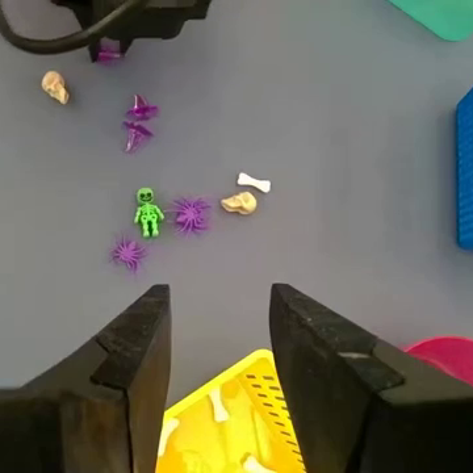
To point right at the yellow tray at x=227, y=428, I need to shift 18 mm right and 167 mm down.
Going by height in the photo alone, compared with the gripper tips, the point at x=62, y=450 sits lower.
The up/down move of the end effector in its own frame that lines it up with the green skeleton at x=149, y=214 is 37 mm down.
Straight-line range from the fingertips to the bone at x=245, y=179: 222 mm.
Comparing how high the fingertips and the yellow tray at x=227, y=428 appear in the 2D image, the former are higher.
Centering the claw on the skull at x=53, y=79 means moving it 105 mm left and 52 mm up.
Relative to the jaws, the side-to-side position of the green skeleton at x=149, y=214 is 35 mm left.
